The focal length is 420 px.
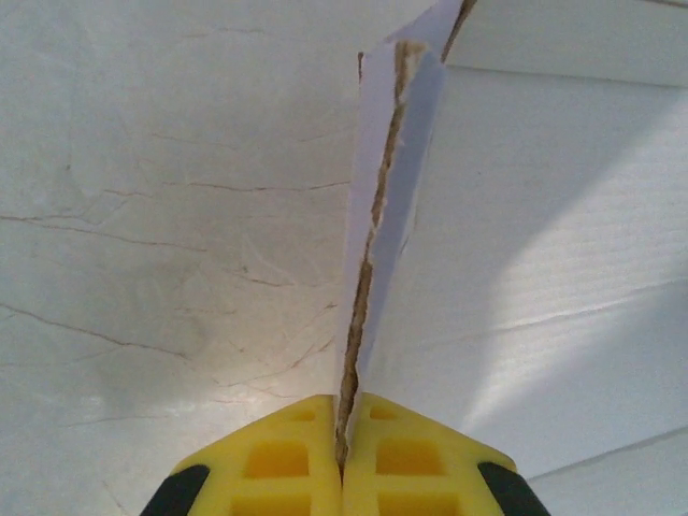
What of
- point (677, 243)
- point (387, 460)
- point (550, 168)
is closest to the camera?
point (387, 460)

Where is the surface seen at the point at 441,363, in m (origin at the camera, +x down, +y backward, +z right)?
(0.031, -0.126, 0.031)

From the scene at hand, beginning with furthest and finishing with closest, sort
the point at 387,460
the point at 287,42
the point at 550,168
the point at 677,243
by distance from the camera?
the point at 677,243
the point at 550,168
the point at 287,42
the point at 387,460

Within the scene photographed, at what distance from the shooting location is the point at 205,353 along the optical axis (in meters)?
0.105

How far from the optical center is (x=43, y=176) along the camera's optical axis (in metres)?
0.086

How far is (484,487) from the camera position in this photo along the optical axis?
0.057m

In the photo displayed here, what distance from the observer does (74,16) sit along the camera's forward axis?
82 mm

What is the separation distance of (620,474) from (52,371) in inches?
8.09

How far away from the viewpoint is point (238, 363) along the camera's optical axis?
108 mm

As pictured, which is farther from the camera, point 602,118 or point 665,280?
point 665,280

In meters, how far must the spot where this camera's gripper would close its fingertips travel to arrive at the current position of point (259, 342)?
0.030

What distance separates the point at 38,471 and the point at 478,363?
0.393 ft

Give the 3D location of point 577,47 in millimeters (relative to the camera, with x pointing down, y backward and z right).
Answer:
(-57, -113, 65)

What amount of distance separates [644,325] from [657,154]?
0.061m

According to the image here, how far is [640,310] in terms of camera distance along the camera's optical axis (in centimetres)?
14.8

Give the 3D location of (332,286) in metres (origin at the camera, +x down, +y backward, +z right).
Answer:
(0.007, -0.112, -0.001)

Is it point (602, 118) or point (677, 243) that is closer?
point (602, 118)

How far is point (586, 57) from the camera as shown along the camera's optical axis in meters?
0.114

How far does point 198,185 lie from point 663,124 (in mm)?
139

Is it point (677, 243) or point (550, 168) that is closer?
point (550, 168)

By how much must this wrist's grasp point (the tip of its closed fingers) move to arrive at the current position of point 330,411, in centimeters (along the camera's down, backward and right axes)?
(-0.6, 1.1, -0.2)

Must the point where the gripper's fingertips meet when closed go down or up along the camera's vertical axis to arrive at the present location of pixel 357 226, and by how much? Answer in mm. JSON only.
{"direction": "up", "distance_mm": 44}

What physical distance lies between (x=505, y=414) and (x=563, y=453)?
0.124 ft

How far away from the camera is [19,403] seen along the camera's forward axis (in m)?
0.094

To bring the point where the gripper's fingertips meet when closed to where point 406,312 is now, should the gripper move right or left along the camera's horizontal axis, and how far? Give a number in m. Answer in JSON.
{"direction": "right", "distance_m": 0.018}

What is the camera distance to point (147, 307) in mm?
98

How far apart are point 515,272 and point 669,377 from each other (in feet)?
0.317
